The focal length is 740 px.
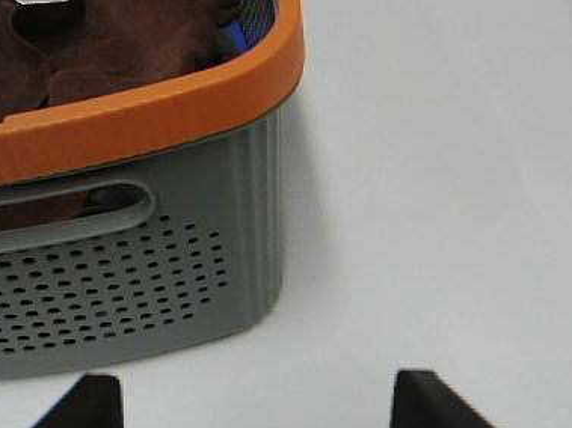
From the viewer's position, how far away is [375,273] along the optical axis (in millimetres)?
447

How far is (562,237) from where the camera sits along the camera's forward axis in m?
0.46

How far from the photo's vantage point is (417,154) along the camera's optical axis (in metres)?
0.51

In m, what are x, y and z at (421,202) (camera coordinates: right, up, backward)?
(0.087, 0.007, -0.483)

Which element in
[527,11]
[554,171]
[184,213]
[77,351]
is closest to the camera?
[184,213]

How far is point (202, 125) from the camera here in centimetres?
27.8

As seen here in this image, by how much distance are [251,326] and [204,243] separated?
9.3 centimetres

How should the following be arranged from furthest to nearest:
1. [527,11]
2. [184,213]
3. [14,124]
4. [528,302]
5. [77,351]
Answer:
[527,11], [528,302], [77,351], [184,213], [14,124]

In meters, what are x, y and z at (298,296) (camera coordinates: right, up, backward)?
(0.007, -0.048, -0.437)

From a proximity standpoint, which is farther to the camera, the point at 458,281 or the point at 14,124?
the point at 458,281

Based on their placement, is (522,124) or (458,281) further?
(522,124)

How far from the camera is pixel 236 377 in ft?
1.32

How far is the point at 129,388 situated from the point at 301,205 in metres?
0.16

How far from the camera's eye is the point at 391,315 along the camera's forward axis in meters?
0.43

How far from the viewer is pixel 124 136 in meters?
0.27

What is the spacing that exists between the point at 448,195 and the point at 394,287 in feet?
0.27

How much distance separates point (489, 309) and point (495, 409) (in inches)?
2.43

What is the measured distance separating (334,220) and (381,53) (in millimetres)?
177

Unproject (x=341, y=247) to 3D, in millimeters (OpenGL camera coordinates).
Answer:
(34, -21, -460)

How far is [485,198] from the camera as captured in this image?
1.589 ft

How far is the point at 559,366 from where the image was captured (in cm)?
40.3

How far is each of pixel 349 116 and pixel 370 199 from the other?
8.1cm
